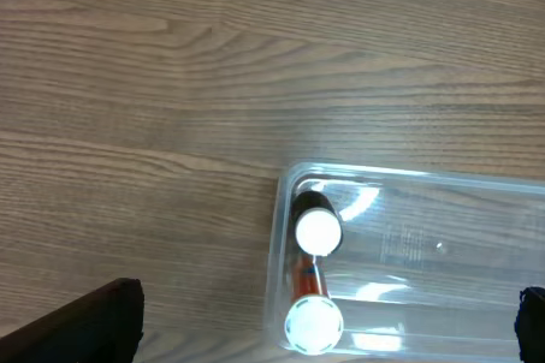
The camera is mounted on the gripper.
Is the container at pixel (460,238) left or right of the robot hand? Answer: Right for the container at pixel (460,238).
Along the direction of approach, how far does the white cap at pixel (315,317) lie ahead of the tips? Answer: Approx. 5.9cm.
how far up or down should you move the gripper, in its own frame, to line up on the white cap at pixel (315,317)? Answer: Move the gripper 7.1cm down.
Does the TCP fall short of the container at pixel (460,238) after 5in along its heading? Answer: Yes.
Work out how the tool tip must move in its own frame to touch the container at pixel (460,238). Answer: Move 12.7cm right, 16.1cm down and 23.9cm forward.
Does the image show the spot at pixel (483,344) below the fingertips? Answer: Yes.
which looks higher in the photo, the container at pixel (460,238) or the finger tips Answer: In the photo, the container at pixel (460,238) appears higher than the finger tips.
